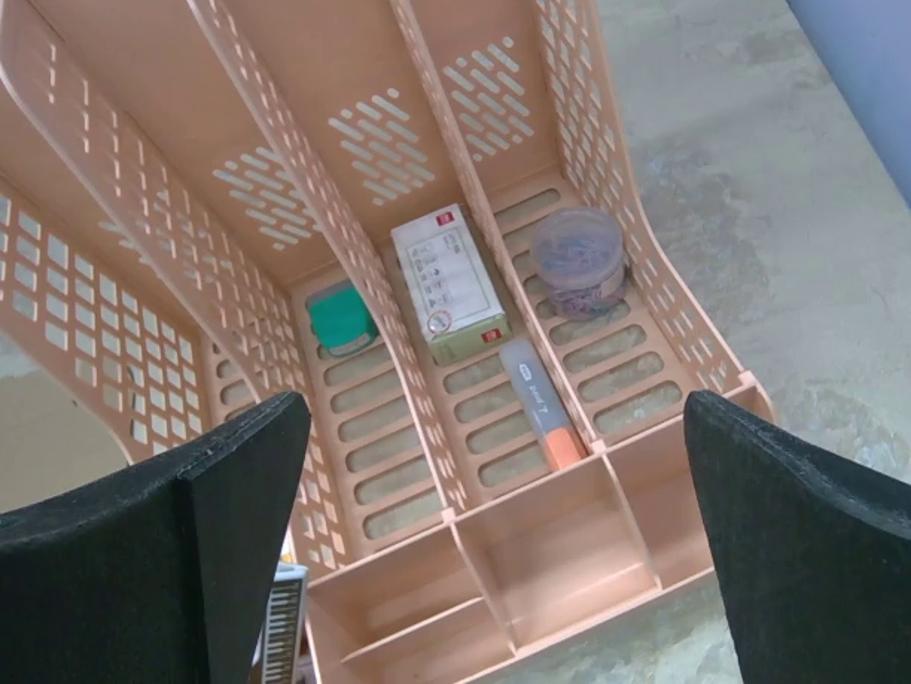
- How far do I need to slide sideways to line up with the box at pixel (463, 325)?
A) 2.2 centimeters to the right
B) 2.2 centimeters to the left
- B)
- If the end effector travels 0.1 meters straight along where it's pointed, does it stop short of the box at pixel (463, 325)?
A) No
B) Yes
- B)
